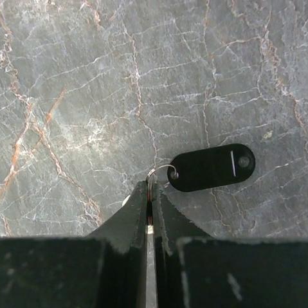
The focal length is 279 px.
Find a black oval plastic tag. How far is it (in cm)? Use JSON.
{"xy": [211, 167], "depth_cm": 15.4}
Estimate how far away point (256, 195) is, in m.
0.160
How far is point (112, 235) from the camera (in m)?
0.078
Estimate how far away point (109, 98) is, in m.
0.149
